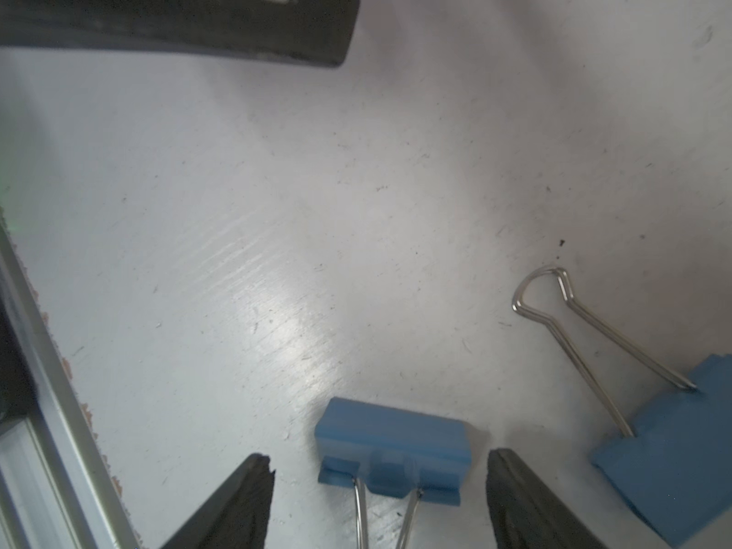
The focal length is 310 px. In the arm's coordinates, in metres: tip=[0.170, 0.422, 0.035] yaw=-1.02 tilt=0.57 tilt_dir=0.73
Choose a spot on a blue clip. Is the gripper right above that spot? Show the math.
Blue clip: at (392, 446)
Where the gripper would land: (373, 456)
Gap right in the picture ≈ 0.006 m
Gap up in the picture ≈ 0.004 m
Picture right, in the arm's axes = (cos(yaw), sin(yaw)) = (cos(-1.02), sin(-1.02)) = (0.523, -0.852)
Picture up, in the arm's axes = (-sin(yaw), cos(yaw)) = (0.852, 0.523)
Move = gap right * picture right + gap up * picture up = 0.006 * (0.523, -0.852) + 0.004 * (0.852, 0.523) = (0.007, -0.003) m
Target = tip + move = (0.170, 0.422) + (0.007, -0.003) = (0.177, 0.419) m
Length of the move = sqrt(0.007^2 + (-0.003)^2) = 0.008 m
Lined up (within 0.02 m)? 0.008 < 0.02, so yes
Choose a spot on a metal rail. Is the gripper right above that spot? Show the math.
Metal rail: at (40, 371)
Where the gripper would land: (373, 456)
Gap right in the picture ≈ -0.144 m
Gap up in the picture ≈ 0.019 m
Picture right, in the arm's axes = (cos(yaw), sin(yaw)) = (cos(-1.02), sin(-1.02)) = (0.523, -0.852)
Picture up, in the arm's axes = (-sin(yaw), cos(yaw)) = (0.852, 0.523)
Move = gap right * picture right + gap up * picture up = -0.144 * (0.523, -0.852) + 0.019 * (0.852, 0.523) = (-0.059, 0.133) m
Target = tip + move = (0.170, 0.422) + (-0.059, 0.133) = (0.111, 0.555) m
Length of the move = sqrt((-0.059)^2 + 0.133^2) = 0.145 m
Lined up (within 0.02 m)? 0.145 >= 0.02, so no
